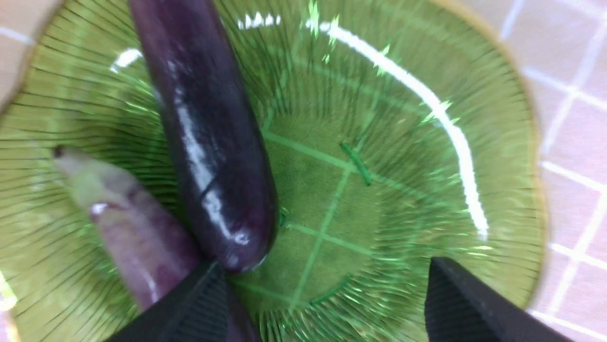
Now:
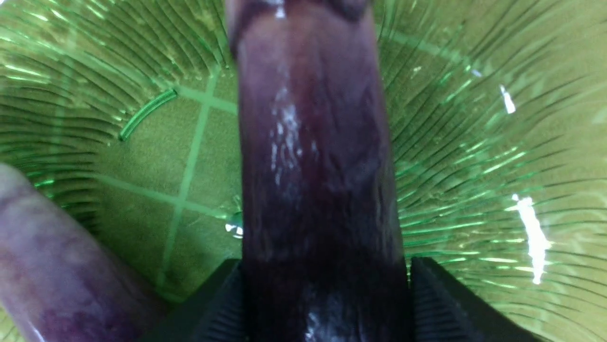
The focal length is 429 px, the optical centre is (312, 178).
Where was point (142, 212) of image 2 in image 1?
hidden
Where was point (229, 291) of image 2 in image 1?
on the gripper
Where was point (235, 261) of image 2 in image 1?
on the gripper
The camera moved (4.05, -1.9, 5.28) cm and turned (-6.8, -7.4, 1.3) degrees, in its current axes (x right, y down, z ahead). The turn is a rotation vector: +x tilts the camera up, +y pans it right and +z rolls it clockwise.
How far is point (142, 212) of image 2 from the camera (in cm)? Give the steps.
Match in image 1: hidden, so can't triangulate
Depth ≈ 14.9 cm
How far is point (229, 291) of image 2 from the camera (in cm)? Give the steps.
Match in image 1: it moves with the camera, so can't triangulate
Depth ≈ 9.8 cm
